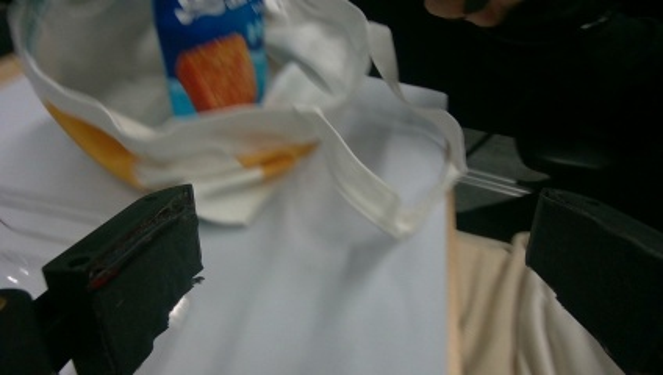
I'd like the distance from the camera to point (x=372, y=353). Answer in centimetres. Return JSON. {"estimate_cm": 22.3}
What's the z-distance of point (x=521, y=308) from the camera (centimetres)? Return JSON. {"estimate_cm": 29.1}
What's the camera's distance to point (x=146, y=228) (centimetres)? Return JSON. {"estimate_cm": 7.0}
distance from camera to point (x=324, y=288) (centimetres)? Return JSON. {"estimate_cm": 25.2}
